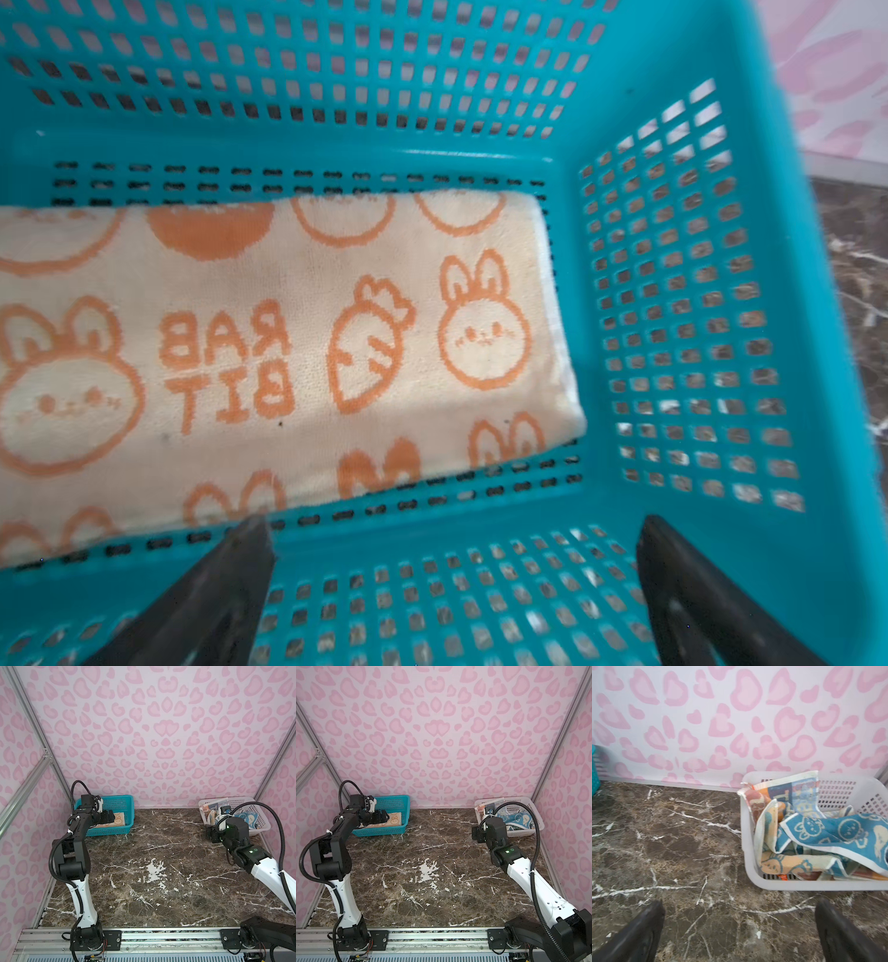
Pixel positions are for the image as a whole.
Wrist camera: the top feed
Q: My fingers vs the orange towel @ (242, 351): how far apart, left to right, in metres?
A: left: 0.087 m
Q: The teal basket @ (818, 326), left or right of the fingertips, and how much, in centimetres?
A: right: 13.0 cm
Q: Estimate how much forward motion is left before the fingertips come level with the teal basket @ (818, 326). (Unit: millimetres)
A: ~58 mm
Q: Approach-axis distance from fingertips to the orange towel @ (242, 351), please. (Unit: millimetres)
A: ~85 mm
